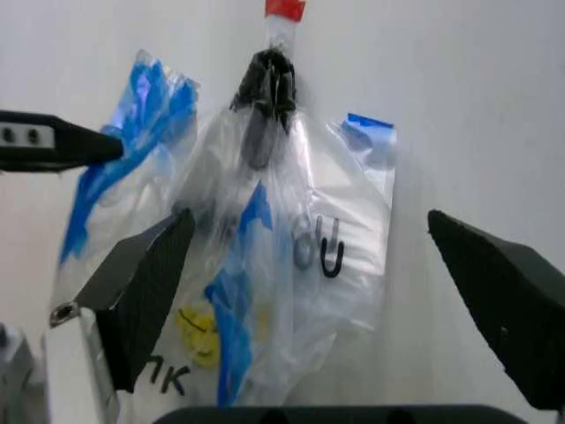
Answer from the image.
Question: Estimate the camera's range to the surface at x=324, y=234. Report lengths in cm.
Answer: roughly 29.3 centimetres

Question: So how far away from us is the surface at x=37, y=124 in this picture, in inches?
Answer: roughly 6.1 inches

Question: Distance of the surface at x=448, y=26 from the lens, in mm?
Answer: roughly 304 millimetres

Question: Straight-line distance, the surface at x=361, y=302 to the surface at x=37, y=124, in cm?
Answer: roughly 25.7 centimetres

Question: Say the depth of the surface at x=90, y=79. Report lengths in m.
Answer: roughly 0.534 metres

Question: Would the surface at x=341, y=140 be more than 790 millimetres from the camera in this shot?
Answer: no

